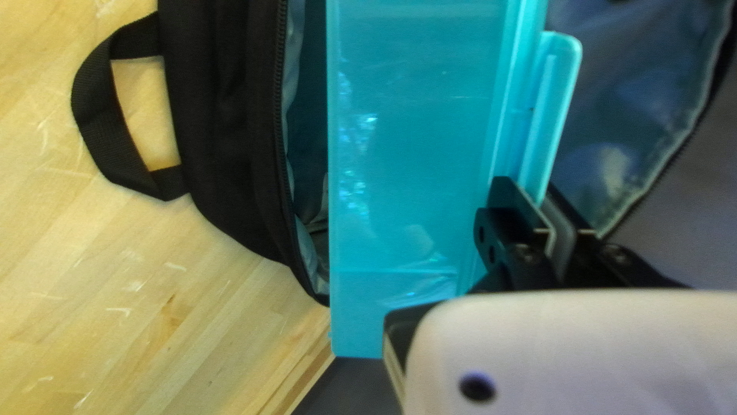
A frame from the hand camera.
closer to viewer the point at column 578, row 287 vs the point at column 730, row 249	point at column 578, row 287
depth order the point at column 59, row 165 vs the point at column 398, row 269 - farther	point at column 59, row 165
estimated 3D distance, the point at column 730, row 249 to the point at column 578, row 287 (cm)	62.3
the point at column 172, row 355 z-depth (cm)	37.6
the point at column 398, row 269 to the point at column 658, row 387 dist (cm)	12.3
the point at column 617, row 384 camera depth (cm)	6.4
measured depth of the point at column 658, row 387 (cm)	6.3
